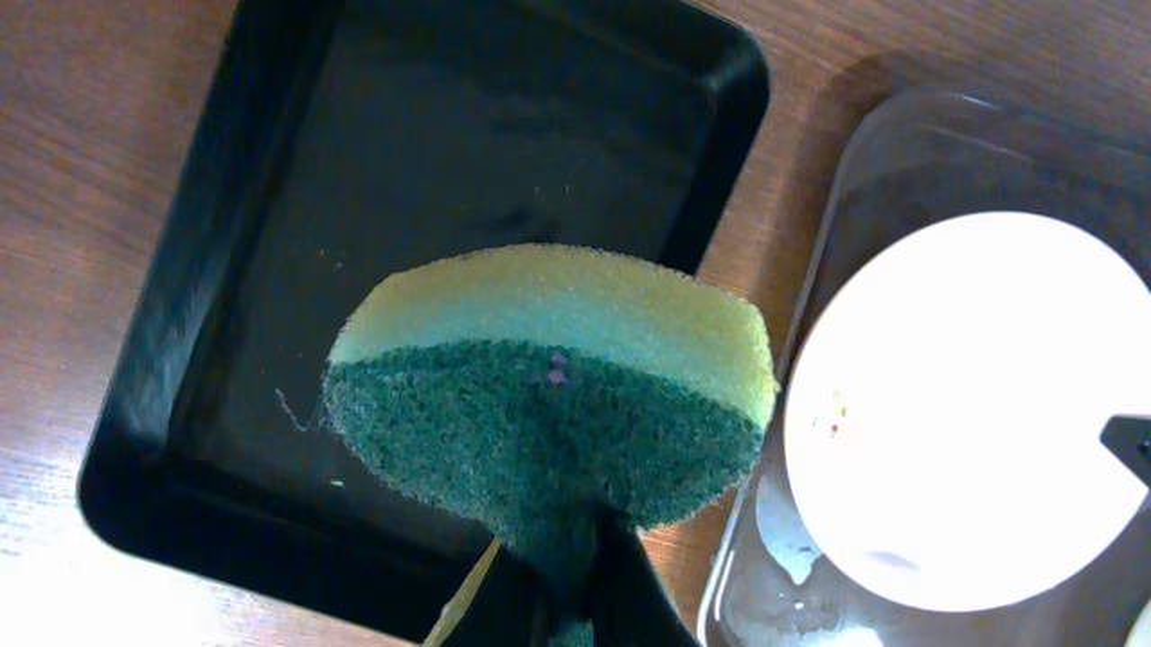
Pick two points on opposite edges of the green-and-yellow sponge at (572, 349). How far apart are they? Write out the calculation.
Physical span ≈ 4.1 cm
Opposite edges: (480, 518), (623, 258)
Apparent span = sqrt((623 - 480)^2 + (518 - 258)^2) = 297 px
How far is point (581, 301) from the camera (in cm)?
6.7
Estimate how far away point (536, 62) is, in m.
0.250
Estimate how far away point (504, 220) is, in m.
0.257
